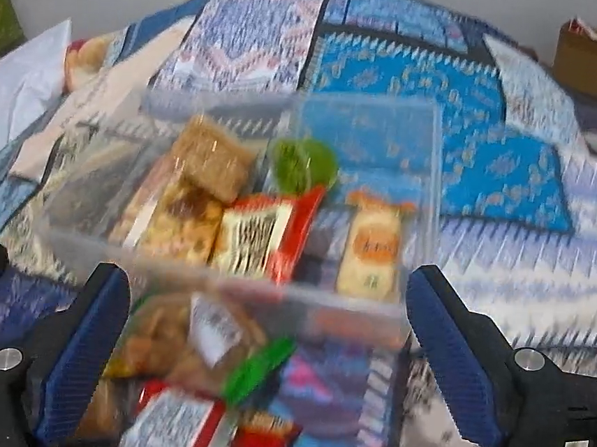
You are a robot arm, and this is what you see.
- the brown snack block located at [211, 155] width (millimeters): 58
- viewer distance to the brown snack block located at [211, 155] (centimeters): 29
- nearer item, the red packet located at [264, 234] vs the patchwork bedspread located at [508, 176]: red packet
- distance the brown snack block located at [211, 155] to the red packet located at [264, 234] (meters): 0.06
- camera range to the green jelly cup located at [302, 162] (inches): 12
